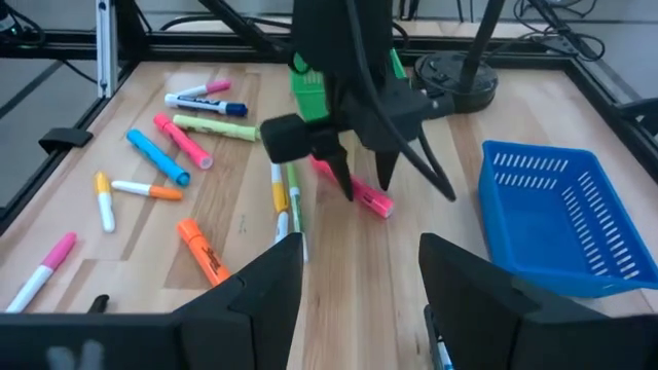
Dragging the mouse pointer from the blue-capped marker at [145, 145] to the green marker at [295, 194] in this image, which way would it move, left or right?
right

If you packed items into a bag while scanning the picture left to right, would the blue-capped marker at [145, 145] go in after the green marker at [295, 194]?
no

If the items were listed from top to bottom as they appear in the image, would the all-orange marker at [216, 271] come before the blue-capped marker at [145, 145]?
no

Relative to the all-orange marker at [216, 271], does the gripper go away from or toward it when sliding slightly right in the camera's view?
away from

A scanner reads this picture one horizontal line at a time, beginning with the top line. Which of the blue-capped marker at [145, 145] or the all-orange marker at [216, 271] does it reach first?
the blue-capped marker

